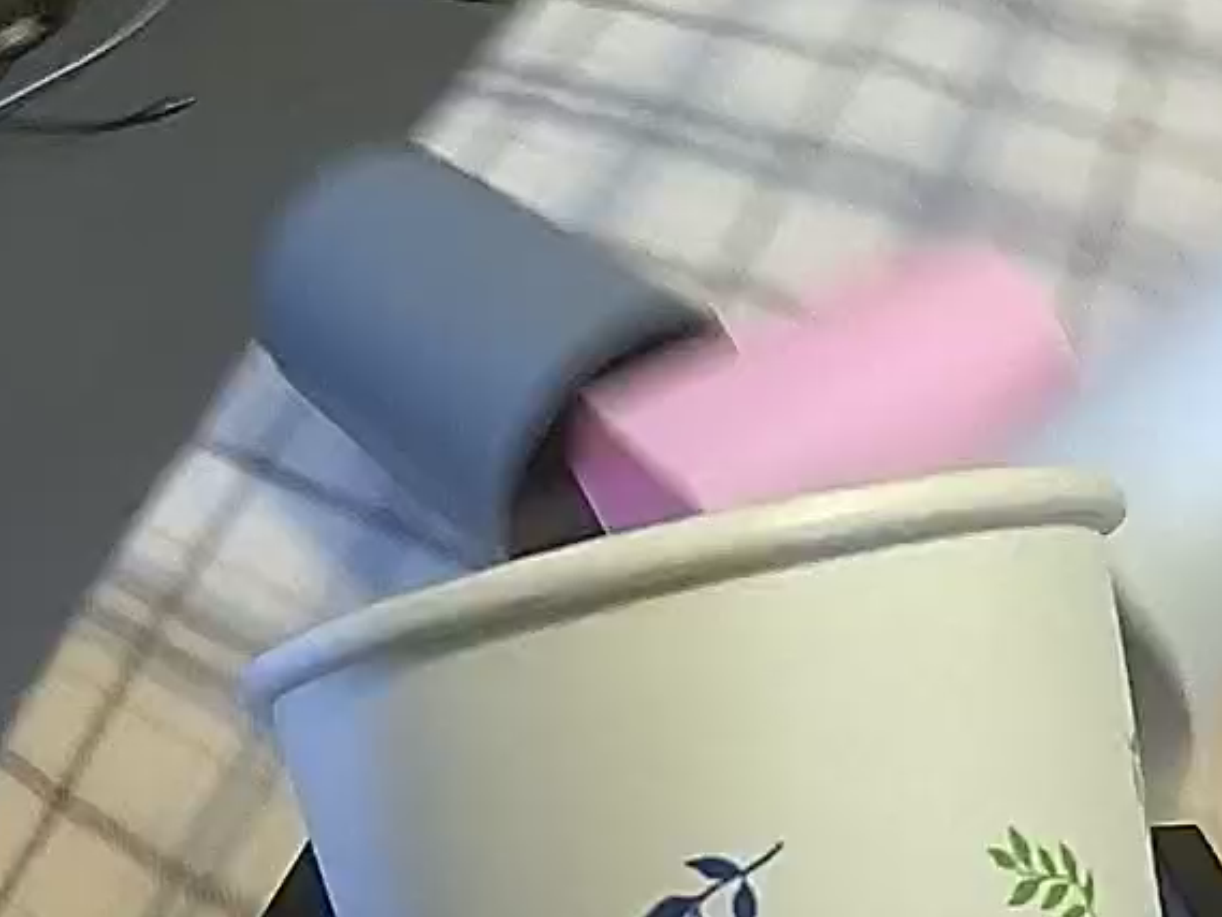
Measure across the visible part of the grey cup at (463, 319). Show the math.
True size: about 6.5 cm
Endpoints: (378, 465), (527, 211)
Apparent size = sqrt((527 - 378)^2 + (465 - 211)^2) = 294 px
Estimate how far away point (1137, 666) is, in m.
0.225
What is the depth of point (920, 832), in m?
0.078
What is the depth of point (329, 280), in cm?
28.5
